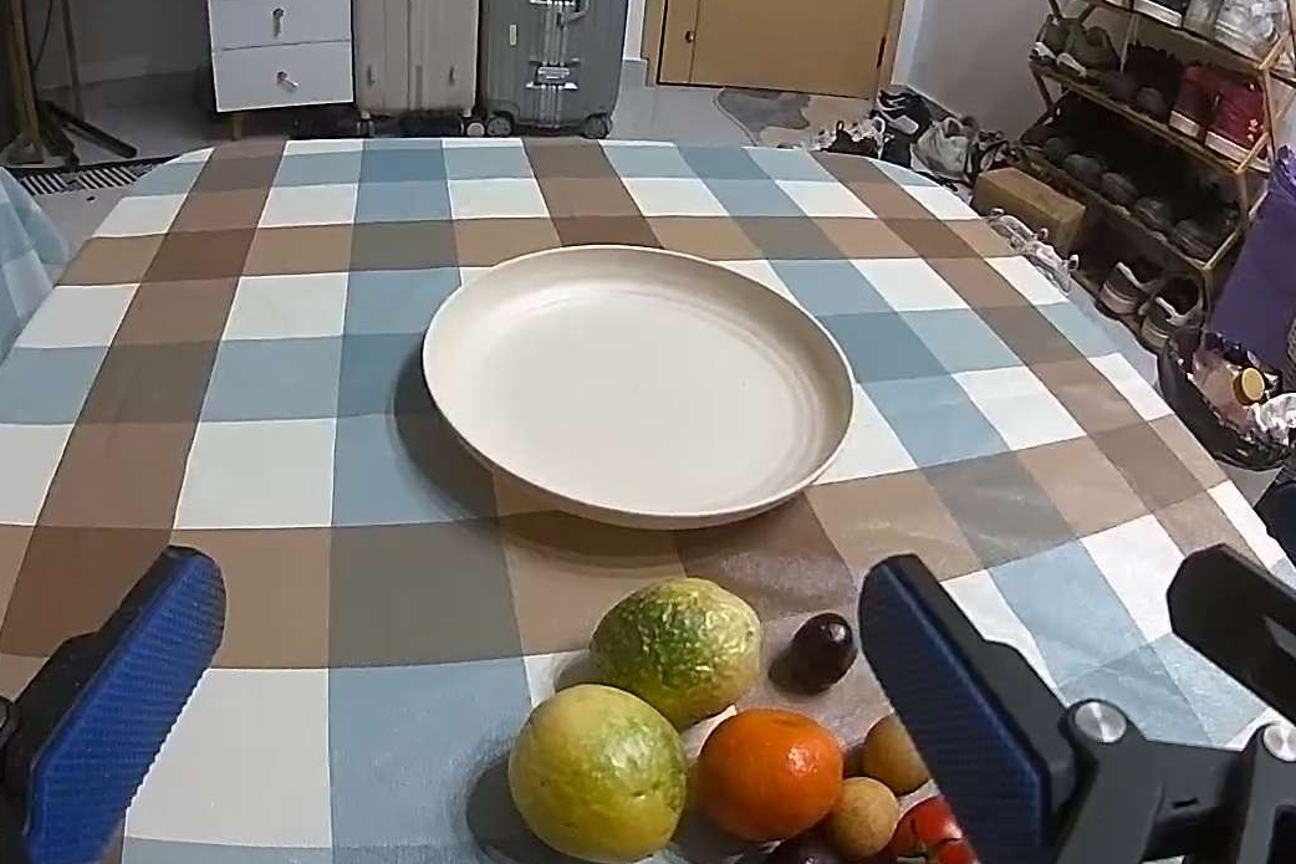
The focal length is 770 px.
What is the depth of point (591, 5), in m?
1.708
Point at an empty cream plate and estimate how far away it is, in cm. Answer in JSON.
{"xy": [639, 388], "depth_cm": 36.6}
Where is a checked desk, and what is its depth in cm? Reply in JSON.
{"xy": [312, 448], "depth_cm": 32.2}
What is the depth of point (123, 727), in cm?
7.3
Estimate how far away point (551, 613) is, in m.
0.261
